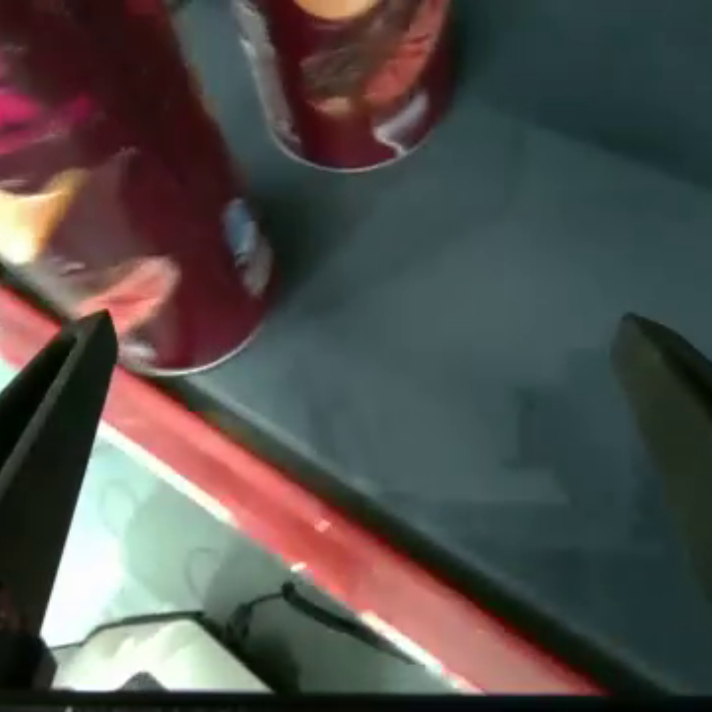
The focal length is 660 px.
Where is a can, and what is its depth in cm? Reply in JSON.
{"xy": [347, 56], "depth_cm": 18.0}
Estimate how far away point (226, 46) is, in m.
0.271
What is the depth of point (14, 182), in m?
0.116
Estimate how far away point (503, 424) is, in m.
0.187
